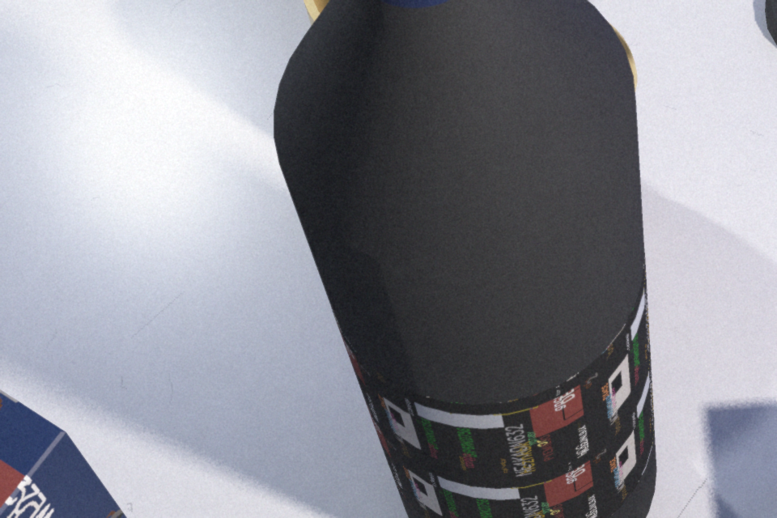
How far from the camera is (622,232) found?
494 millimetres

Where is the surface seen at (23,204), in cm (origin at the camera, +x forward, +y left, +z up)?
(76.5, 13.9, 2.1)

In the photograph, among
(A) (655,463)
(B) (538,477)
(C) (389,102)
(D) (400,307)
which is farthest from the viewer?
(A) (655,463)

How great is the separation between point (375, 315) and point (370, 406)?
0.303 ft

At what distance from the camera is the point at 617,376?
0.553 metres

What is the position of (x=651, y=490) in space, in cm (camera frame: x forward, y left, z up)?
(66.5, -8.7, -7.7)

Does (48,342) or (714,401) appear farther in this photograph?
(48,342)

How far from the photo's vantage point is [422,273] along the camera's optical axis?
466mm

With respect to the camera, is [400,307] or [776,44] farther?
[776,44]

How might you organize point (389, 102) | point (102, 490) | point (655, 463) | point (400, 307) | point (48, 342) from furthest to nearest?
point (48, 342), point (655, 463), point (102, 490), point (400, 307), point (389, 102)

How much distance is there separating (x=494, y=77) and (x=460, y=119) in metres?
0.012

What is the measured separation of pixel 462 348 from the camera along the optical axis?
0.500 m

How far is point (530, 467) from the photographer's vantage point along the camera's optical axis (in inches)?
22.45

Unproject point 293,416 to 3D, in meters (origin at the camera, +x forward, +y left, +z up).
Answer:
(0.707, 0.034, -0.056)

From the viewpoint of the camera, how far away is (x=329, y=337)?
2.362 ft

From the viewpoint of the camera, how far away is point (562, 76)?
0.451 m

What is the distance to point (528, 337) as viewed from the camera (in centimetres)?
49.9

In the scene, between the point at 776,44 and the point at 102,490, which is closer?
the point at 102,490

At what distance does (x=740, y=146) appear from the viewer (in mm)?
733

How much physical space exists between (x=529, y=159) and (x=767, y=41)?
32.8 centimetres

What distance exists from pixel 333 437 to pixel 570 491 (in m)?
0.130

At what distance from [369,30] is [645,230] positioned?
30.7 centimetres

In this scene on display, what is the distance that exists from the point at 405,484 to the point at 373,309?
14.0 cm
